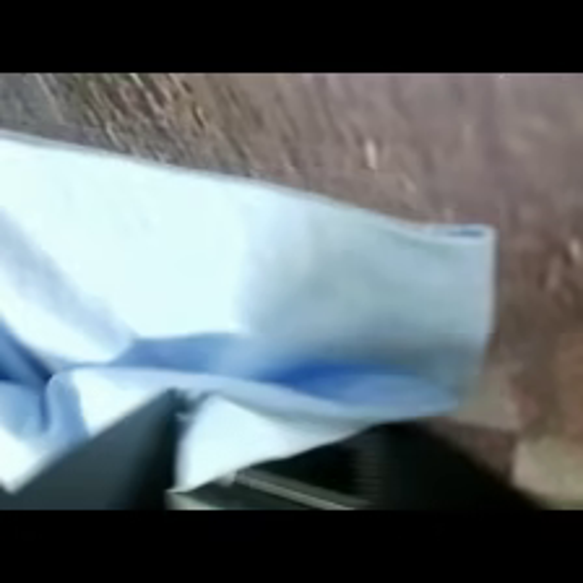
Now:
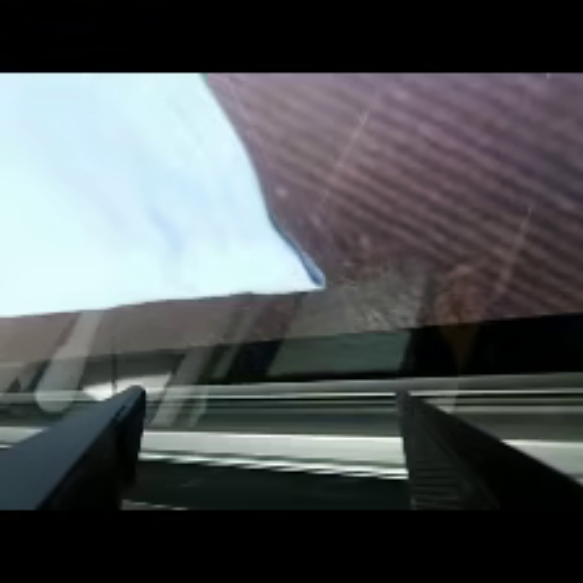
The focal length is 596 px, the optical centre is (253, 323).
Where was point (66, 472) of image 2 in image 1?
on the gripper
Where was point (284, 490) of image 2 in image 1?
out of view
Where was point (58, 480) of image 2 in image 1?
on the gripper
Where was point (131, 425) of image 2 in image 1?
on the gripper
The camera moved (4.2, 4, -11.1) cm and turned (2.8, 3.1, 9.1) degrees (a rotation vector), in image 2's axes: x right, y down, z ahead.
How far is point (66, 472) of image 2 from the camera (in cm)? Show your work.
Same point in image 1: it moves with the camera, so can't triangulate
Depth ≈ 12.0 cm
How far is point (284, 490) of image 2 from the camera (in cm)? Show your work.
Same point in image 1: out of view, so can't triangulate
Depth ≈ 40.5 cm
